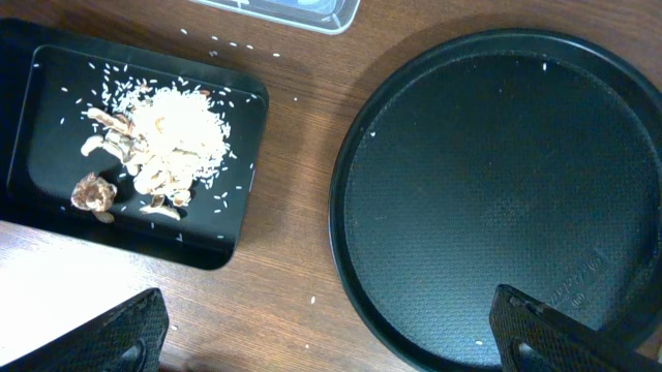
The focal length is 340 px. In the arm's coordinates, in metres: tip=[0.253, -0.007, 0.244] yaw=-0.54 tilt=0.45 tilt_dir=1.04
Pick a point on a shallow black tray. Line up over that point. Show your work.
Shallow black tray: pixel (47, 55)
Where the gripper would land: (332, 218)
Gap right in the image ≈ -0.298 m
Gap up in the image ≈ 0.166 m
Image right, in the arm's axes = (cos(yaw), sin(yaw)) = (cos(-0.54), sin(-0.54)) = (0.858, -0.514)
Image up, in the arm's axes = (-sin(yaw), cos(yaw)) = (0.514, 0.858)
Move = gap right × image right + gap up × image up = -0.298 × (0.858, -0.514) + 0.166 × (0.514, 0.858) = (-0.170, 0.296) m
New position = tip + move = (0.253, -0.007) + (-0.170, 0.296) = (0.083, 0.289) m
Distance to move = √((-0.170)² + 0.296²) = 0.341 m
Lined up before moving (within 0.02 m)? 0.341 ≥ 0.02, so no
